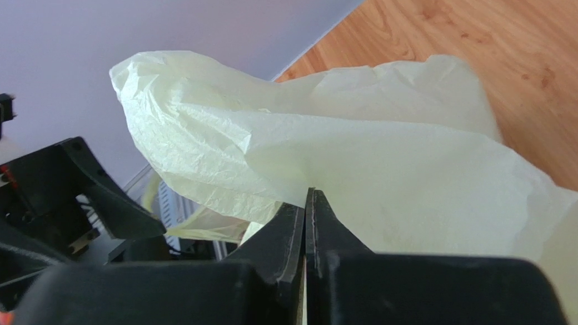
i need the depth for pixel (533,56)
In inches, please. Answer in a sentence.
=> The depth of pixel (533,56) is 14.9 inches.
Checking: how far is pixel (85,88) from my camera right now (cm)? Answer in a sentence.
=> From the lens, pixel (85,88) is about 62.0 centimeters away.
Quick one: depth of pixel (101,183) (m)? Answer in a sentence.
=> Looking through the camera, pixel (101,183) is about 0.317 meters away.
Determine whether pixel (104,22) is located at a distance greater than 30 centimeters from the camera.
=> yes
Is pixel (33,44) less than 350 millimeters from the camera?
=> no
